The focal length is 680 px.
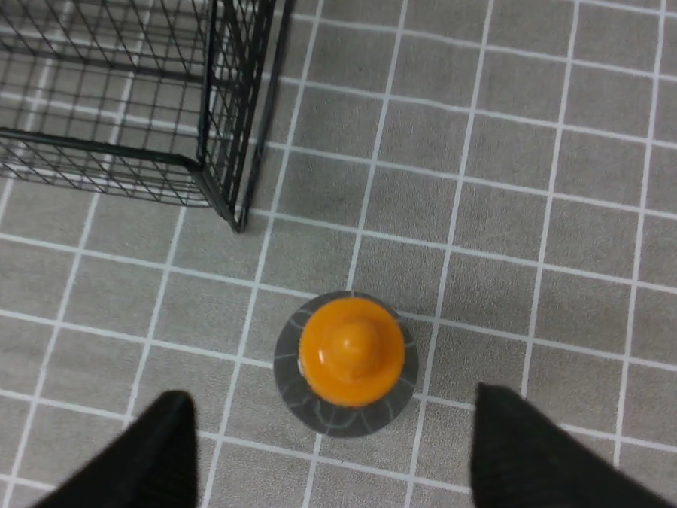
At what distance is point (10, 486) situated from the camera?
0.339 metres

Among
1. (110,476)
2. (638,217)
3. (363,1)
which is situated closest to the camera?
(110,476)

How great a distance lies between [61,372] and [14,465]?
0.051 metres

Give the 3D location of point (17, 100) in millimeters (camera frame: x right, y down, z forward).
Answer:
(-186, -89, 390)

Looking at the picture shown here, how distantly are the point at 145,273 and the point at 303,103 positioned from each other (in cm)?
13.2

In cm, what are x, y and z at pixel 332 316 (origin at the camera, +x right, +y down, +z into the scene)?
(-0.2, 1.8, 19.6)

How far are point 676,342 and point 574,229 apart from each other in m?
0.077

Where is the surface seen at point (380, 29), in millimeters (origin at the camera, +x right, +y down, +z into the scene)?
(24, -132, 406)

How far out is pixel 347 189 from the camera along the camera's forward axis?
15.04 inches

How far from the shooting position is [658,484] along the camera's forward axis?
34.7cm

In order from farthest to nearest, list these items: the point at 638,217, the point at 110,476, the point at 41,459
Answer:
1. the point at 638,217
2. the point at 41,459
3. the point at 110,476

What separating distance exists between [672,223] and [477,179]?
0.107m

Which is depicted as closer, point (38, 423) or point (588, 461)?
point (588, 461)

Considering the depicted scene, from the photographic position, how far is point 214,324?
1.186ft

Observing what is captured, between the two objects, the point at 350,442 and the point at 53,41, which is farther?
the point at 53,41

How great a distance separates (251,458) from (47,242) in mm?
162

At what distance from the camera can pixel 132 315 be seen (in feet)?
1.186

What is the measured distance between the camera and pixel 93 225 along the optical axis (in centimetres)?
37.3

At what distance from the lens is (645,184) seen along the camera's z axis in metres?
0.387

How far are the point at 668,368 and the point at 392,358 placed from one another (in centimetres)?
22.6

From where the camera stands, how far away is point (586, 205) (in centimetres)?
38.3

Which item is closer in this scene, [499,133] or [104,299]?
[104,299]

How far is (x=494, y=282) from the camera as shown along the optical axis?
371mm
